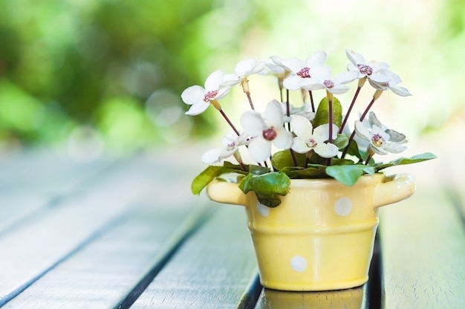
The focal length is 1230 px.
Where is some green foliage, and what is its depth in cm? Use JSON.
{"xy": [267, 187], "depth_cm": 62.0}
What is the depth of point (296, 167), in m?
0.636
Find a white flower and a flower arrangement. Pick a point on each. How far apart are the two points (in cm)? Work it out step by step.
White flower: at (266, 131), depth ≈ 60.8 cm
Flower arrangement: at (299, 125), depth ≈ 62.6 cm
Gap across the image ≈ 1.8 cm
Depth gap = 62.6 - 60.8 = 1.8 cm
Distance = √(gap across the image² + depth gap²) = √(1.8² + 1.8²) = 2.5 cm
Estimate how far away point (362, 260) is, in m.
0.648
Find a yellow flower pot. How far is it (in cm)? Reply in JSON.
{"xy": [316, 229], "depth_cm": 63.4}
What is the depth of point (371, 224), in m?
0.646
